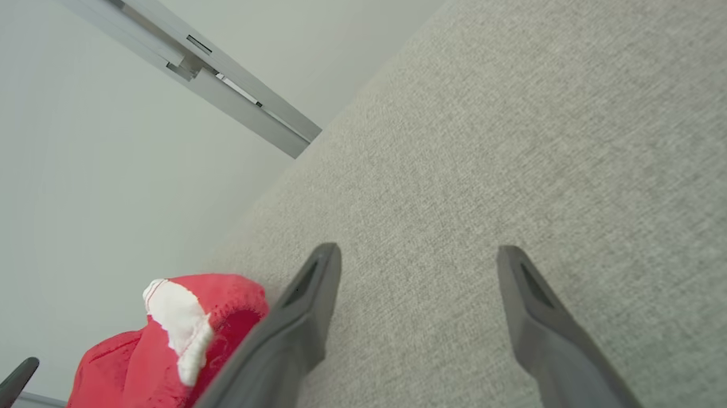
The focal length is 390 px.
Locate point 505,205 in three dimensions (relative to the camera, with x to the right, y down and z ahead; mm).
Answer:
(52, 1, 140)

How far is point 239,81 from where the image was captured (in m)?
0.630

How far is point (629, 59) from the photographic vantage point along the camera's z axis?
13.2 centimetres

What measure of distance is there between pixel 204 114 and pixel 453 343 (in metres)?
0.628

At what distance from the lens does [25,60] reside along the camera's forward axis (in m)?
0.581

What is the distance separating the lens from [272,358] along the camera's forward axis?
74 millimetres

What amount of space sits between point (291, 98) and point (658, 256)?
62.3cm

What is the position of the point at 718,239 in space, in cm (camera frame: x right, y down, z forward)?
(8.6, 0.8, 8.5)

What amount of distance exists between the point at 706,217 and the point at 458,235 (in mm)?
79

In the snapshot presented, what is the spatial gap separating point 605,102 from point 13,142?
2.647ft

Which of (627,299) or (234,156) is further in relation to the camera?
(234,156)

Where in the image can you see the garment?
(127, 392)

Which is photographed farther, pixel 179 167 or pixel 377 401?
pixel 179 167

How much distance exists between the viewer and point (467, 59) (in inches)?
8.54

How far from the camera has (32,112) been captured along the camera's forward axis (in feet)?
2.040

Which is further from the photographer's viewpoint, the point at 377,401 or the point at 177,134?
the point at 177,134

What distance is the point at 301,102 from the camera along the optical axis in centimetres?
66.3

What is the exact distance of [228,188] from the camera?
73.9 cm
